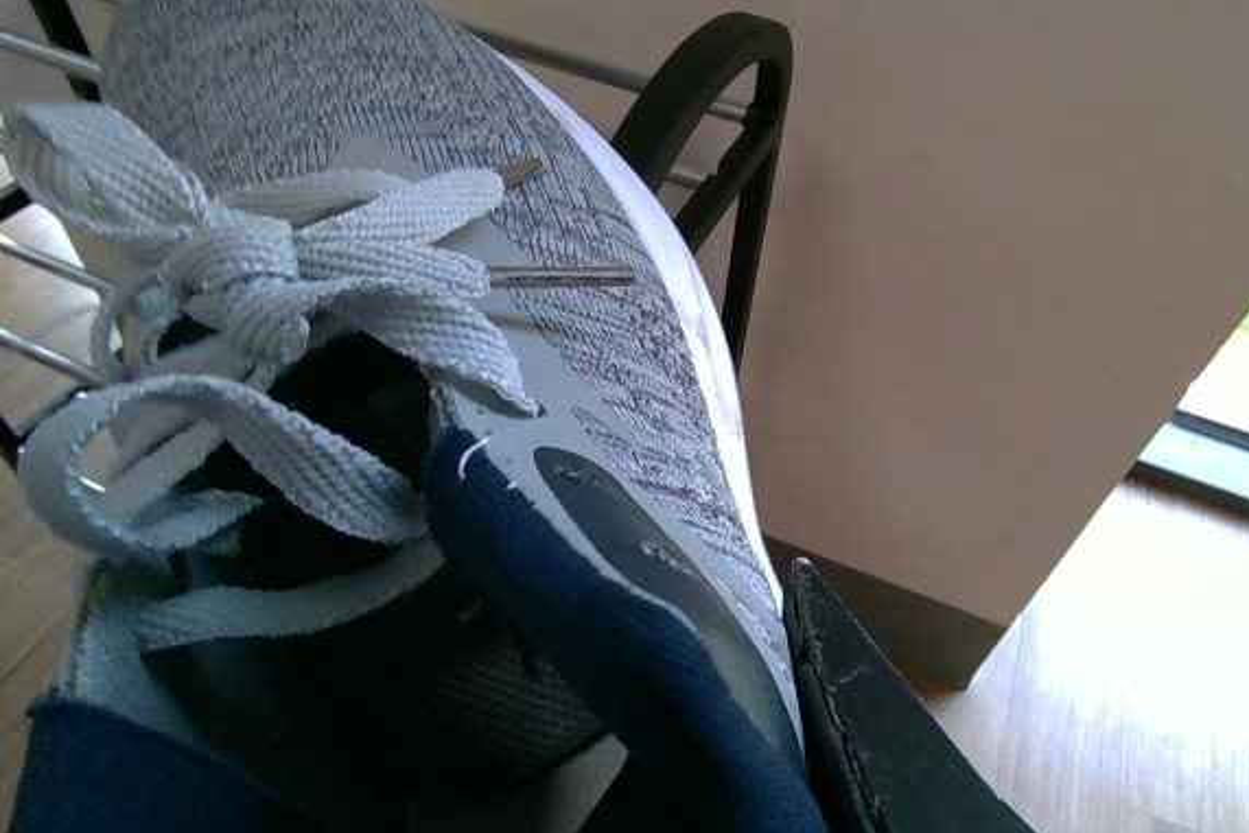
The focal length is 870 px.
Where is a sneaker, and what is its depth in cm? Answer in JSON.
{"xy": [429, 503], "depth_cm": 6.9}
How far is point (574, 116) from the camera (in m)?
0.144
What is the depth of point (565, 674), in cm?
6.4
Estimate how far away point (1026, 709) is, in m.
0.746
